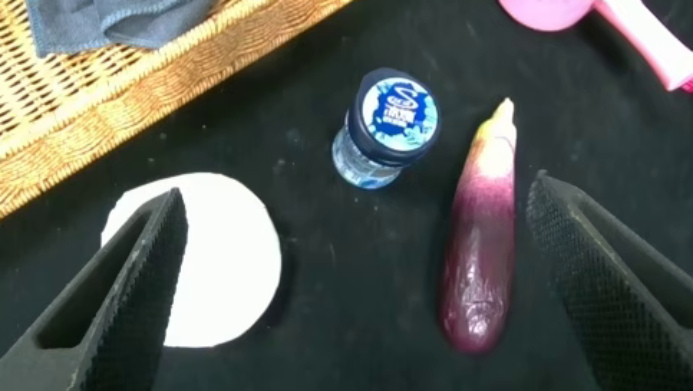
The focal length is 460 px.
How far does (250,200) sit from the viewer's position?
10.43 inches

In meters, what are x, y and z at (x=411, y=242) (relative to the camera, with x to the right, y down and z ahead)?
(0.042, 0.031, 0.310)

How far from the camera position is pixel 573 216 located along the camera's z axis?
103 millimetres

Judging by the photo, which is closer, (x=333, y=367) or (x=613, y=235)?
(x=613, y=235)

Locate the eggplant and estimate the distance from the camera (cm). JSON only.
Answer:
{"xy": [479, 249], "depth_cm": 27.7}

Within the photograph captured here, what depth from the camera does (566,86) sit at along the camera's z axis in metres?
0.351

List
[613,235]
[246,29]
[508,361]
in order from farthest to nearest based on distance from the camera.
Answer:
[508,361], [246,29], [613,235]

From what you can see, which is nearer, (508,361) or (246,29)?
(246,29)

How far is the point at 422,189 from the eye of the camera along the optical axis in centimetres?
31.8

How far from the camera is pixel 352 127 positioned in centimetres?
24.6

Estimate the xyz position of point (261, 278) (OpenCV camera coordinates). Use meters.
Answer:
(-0.052, 0.050, 0.278)

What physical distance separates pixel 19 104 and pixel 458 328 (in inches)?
11.88

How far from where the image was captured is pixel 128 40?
28.5 cm

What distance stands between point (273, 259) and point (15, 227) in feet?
0.525

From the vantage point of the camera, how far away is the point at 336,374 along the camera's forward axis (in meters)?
0.285

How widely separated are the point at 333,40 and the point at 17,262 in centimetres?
24.8

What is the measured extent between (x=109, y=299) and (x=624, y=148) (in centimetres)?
37.0

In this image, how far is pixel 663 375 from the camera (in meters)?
0.078
